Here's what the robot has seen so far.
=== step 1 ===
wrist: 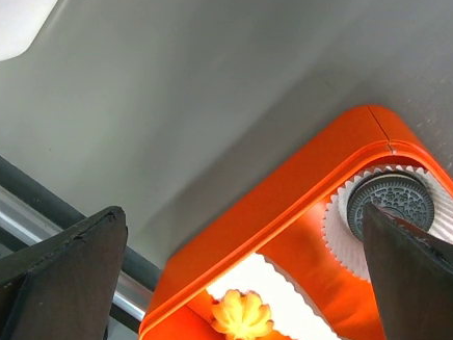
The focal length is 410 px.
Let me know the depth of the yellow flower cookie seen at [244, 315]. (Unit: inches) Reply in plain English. Looking through the camera, the yellow flower cookie seen at [244, 315] is about 10.4 inches away.
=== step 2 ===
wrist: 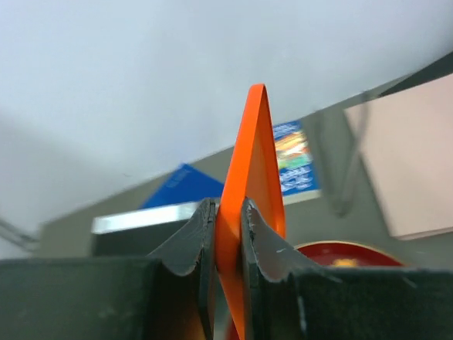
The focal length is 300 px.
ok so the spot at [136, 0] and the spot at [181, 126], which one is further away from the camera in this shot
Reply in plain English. Between the spot at [136, 0] and the spot at [181, 126], the greater distance from the camera belongs to the spot at [181, 126].
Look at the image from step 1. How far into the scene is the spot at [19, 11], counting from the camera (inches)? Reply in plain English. The spot at [19, 11] sits 7.2 inches from the camera.
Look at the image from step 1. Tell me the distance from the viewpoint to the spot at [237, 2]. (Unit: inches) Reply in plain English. Along the camera's viewing axis, the spot at [237, 2] is 7.7 inches out.
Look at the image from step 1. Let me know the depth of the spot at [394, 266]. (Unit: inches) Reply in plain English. The distance from the camera to the spot at [394, 266] is 4.5 inches.
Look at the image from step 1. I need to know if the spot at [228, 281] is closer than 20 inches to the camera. yes
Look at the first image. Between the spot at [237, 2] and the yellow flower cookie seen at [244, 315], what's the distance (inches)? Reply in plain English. The 3D distance between the spot at [237, 2] and the yellow flower cookie seen at [244, 315] comes to 7.4 inches.
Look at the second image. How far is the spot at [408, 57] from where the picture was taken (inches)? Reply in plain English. The camera sees the spot at [408, 57] at a depth of 25.4 inches.
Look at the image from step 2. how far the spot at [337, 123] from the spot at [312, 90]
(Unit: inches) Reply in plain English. distance from the spot at [337, 123] to the spot at [312, 90] is roughly 3.5 inches
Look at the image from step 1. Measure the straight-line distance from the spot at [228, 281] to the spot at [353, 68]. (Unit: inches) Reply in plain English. The actual distance between the spot at [228, 281] and the spot at [353, 68] is close to 5.9 inches.
